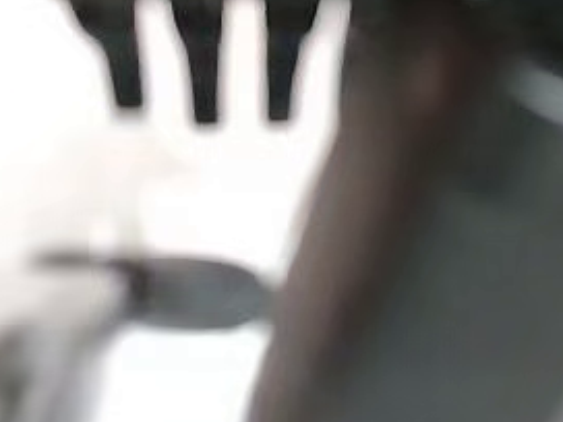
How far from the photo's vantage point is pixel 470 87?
0.052 m

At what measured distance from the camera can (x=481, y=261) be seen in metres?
0.055

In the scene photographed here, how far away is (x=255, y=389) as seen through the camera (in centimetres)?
8.7

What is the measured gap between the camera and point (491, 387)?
6.4 cm

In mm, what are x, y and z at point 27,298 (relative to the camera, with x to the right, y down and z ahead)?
(-76, 26, 185)

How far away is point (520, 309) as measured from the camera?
5.8 centimetres

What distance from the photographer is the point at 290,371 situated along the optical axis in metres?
0.077

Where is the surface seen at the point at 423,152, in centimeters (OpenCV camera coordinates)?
(1.2, -0.5, 5.5)

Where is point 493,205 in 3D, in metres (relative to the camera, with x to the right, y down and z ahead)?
(0.017, 0.000, 0.053)

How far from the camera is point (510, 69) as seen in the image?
5.0cm

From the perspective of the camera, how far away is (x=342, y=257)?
0.066 meters

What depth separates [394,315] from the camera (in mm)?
61
